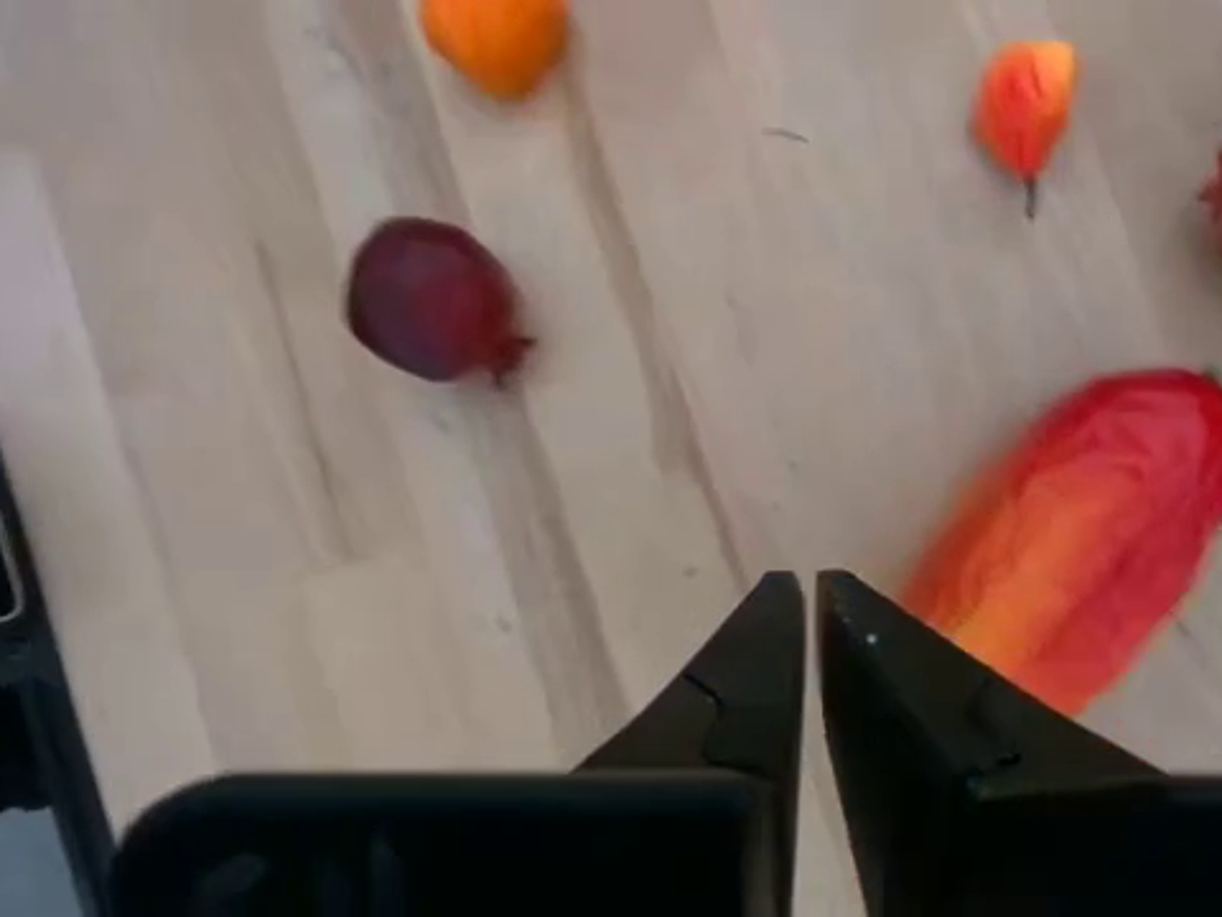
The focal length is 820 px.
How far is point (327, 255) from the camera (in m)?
0.266
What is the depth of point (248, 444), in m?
0.269
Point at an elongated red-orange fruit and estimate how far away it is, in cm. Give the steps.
Position in the image: (1062, 559)
Edges: (1007, 457), (1189, 585)
Size in pixels = sqrt((1189 - 1007)^2 + (585 - 457)^2) = 223 px
True size ≈ 4.9 cm
Distance from the camera = focal length * true size / size in pixels = 820 * 4.9 / 223 = 18.0 cm
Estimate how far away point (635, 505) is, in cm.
25.4
